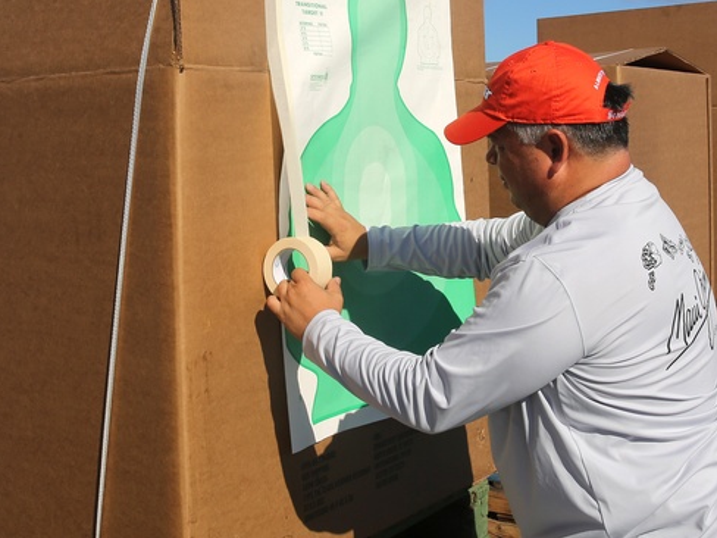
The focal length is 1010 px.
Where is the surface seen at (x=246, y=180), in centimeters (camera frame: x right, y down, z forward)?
(-23, -18, 208)

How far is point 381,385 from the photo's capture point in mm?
2010

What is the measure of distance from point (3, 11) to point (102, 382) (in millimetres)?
844

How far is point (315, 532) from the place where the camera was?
2.32 meters

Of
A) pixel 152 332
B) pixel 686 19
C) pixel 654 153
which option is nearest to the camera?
pixel 152 332

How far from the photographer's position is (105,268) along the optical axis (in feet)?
6.82

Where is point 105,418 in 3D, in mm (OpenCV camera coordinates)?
(-507, 297, 2097)

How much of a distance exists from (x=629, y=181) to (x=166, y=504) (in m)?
1.15

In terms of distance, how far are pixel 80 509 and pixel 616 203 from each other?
1287 millimetres

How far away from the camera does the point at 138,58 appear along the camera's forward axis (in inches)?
77.9

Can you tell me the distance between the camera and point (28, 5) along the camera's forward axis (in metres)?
2.18

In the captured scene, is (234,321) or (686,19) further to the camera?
(686,19)

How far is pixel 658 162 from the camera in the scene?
456cm

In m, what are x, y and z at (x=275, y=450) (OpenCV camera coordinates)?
(-0.17, 0.38, 2.20)

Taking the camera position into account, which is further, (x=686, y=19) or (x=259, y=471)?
(x=686, y=19)

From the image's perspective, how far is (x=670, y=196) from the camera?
4.72 metres

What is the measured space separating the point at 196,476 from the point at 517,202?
35.5 inches

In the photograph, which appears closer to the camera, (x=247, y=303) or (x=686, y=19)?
(x=247, y=303)

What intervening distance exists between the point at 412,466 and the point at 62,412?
87 cm

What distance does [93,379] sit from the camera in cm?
212

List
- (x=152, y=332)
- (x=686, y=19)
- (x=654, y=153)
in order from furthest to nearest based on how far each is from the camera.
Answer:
(x=686, y=19)
(x=654, y=153)
(x=152, y=332)

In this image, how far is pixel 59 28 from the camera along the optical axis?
6.99ft

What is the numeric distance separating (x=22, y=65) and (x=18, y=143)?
6.6 inches
